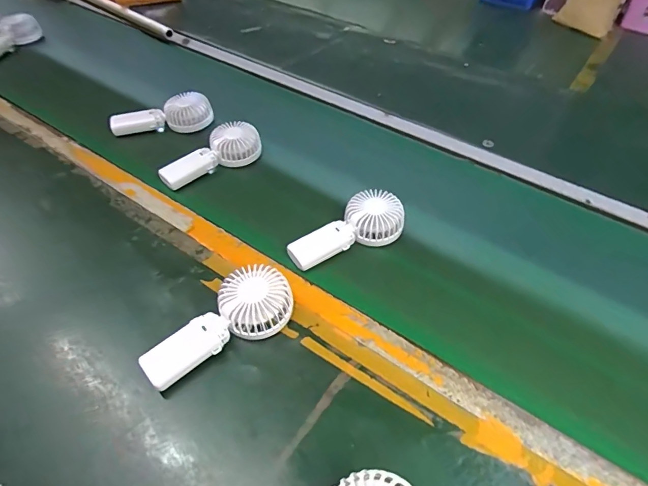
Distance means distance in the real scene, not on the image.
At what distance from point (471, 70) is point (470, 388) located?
34.43 inches

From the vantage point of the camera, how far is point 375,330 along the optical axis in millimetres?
504

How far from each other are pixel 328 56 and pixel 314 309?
745 millimetres

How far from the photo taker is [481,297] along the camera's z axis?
579 millimetres

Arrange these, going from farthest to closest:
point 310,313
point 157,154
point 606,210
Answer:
point 157,154 > point 606,210 > point 310,313

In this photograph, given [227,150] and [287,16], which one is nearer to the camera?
[227,150]

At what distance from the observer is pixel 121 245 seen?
57.1 centimetres

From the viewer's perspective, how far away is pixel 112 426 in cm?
41.5

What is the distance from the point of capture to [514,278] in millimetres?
599

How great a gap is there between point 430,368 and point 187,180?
0.473 m

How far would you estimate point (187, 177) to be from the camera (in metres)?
0.670

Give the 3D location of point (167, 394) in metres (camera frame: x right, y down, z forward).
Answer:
(-0.169, 0.164, 0.440)

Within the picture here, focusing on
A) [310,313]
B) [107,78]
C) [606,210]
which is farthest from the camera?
[107,78]

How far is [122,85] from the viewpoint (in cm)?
97.1

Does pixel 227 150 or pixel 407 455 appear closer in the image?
pixel 407 455

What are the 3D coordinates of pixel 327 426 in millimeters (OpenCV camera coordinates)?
(4, 190, 420)

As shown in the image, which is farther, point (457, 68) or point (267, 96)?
point (457, 68)

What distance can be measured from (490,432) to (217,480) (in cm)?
27.9

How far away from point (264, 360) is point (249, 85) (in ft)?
2.155

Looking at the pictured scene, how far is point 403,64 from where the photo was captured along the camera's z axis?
1.018 metres

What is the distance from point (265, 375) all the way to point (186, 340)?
0.095 metres

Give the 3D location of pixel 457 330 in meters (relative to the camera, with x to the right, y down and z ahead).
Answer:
(0.182, 0.119, 0.558)

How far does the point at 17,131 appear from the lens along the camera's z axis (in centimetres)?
70.6
